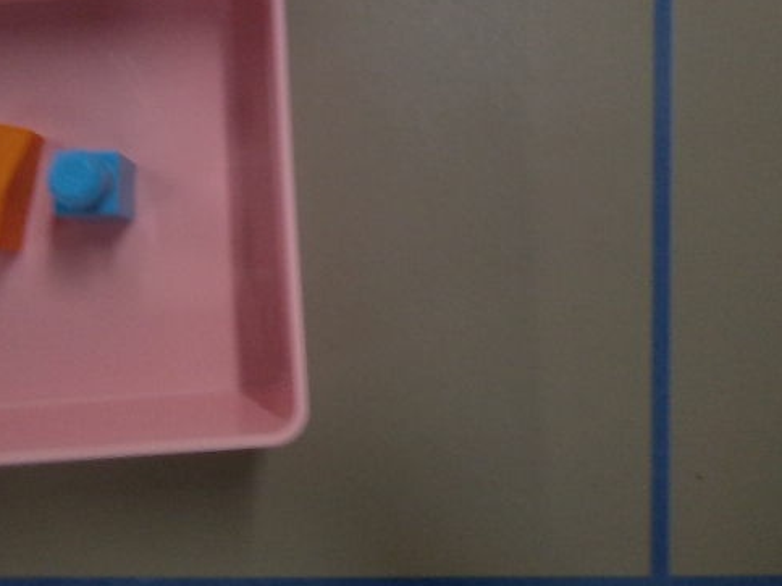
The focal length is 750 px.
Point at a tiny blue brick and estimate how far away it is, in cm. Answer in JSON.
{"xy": [91, 181], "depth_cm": 34.1}
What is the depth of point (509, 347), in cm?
39.8
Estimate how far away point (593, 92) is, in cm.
40.7
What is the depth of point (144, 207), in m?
0.40
